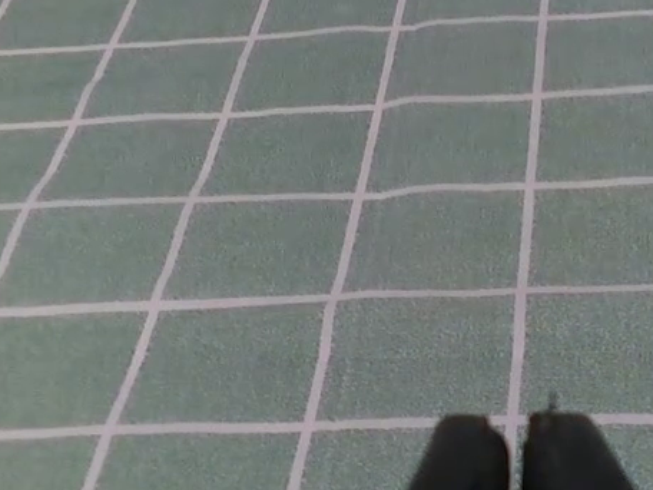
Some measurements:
What's the depth of the surface at (247, 376) in this frame? 31.6 centimeters
Has the surface at (143, 209) got more than 20 centimeters of space between it and the camera? Yes or no? yes
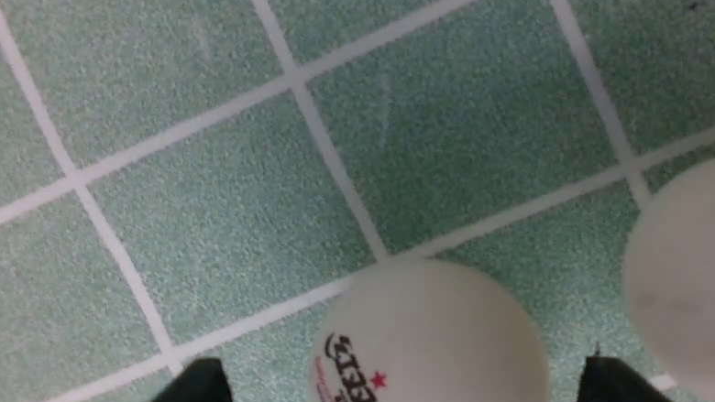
What's the depth of the logo-printed ball near (425, 385) in this frame? 11.8 centimeters
Has the surface at (376, 252) got more than 40 centimeters of space between it and the camera? Yes or no? no
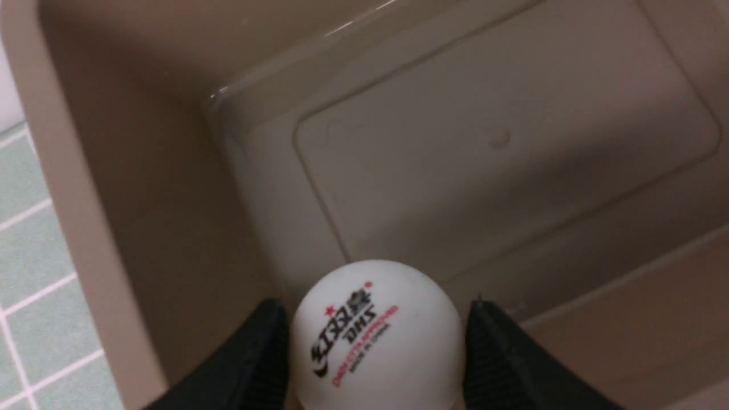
What's the depth of the box near (143, 200) in this frame? 17.6 centimeters
Has the surface at (691, 378) got more than 7 centimeters of space between it and the camera? Yes or no? yes
